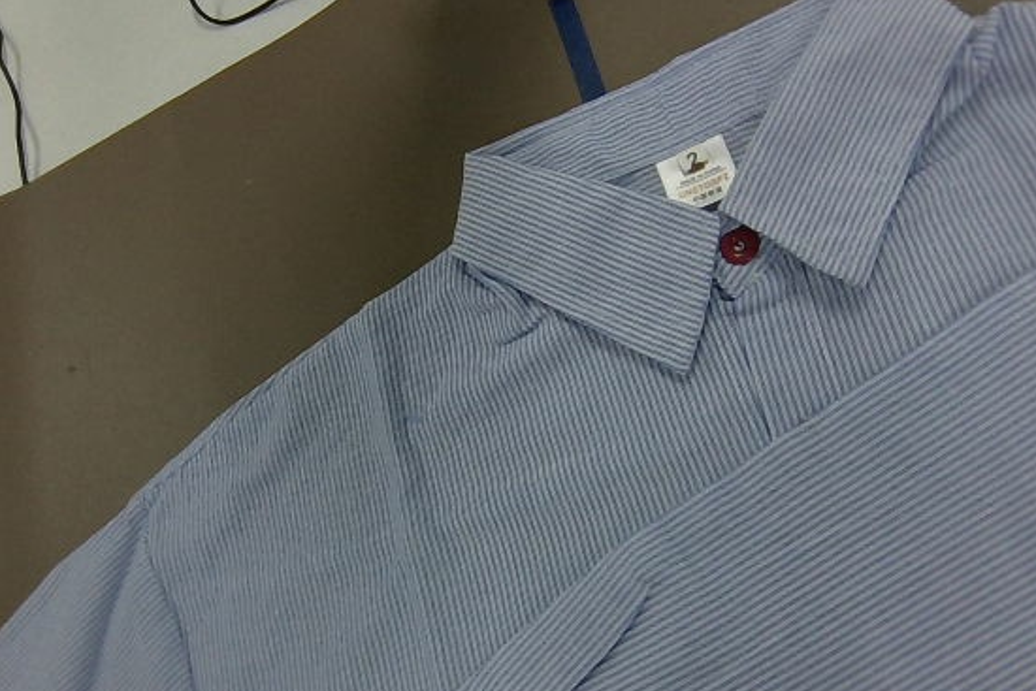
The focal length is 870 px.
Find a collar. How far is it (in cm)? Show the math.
Location: (842, 70)
Endpoints: (522, 290), (944, 80)
Size in pixels = √((944 - 522)² + (290 - 80)²) = 471 px
Physical size ≈ 15.8 cm
Distance = focal length · physical size / size in pixels = 870 · 15.8 / 471 = 29.2 cm
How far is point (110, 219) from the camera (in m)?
0.435
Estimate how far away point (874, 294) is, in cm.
28.2
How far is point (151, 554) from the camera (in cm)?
36.6
